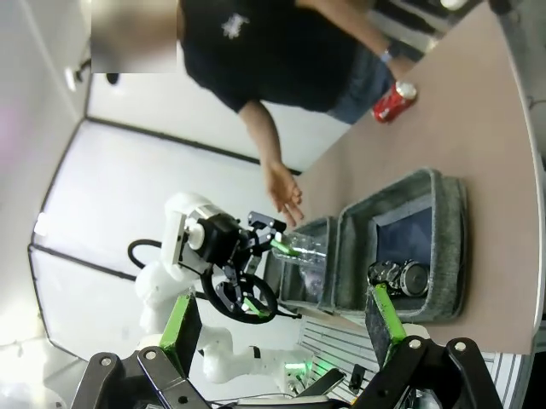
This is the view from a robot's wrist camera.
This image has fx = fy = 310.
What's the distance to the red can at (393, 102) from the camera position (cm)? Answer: 63.8 centimetres
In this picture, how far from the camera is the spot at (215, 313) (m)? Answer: 1.613 metres
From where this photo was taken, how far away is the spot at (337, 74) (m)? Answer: 0.872 metres
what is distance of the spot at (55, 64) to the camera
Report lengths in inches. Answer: 63.8 inches
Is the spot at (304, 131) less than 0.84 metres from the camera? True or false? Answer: False
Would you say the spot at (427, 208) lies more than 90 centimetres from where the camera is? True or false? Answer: False
